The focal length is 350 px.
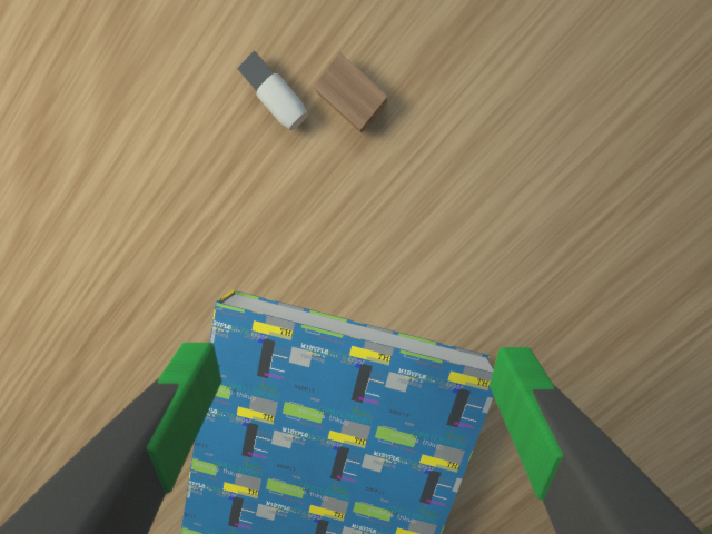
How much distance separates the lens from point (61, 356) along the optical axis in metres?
0.249

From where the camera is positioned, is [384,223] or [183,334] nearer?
[384,223]

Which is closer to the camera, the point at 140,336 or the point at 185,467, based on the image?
the point at 140,336

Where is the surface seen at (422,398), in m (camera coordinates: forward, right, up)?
(0.208, 0.039, -0.078)

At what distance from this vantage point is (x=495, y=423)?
0.774 feet

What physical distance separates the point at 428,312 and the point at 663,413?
164mm

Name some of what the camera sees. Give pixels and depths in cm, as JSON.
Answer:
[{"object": "plug", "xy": [274, 91], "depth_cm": 18.6}, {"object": "block", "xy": [350, 92], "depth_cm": 18.4}, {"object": "book", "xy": [330, 425], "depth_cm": 21.7}]

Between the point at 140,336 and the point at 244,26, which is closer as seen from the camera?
the point at 244,26

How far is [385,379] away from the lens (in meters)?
0.207

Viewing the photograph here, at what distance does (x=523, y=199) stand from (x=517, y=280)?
4.8cm

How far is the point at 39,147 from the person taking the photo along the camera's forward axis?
21.6cm

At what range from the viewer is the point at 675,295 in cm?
20.8

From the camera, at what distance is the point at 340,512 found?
0.759ft

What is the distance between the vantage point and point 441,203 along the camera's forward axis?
206 mm

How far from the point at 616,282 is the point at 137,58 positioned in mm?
306

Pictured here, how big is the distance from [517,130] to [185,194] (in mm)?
197

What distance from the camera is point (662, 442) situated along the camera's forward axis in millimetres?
230

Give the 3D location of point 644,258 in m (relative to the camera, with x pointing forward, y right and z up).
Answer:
(0.205, 0.167, 0.005)
